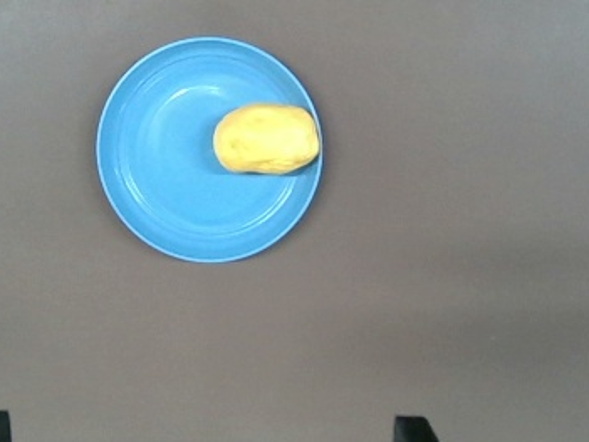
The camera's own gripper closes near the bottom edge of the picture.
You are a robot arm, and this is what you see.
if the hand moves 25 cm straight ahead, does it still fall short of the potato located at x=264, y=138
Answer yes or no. Yes.
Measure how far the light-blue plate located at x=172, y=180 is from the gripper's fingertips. Around 44.0 cm.
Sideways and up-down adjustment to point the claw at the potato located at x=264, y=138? Right 2.6 cm, up 5.8 cm.
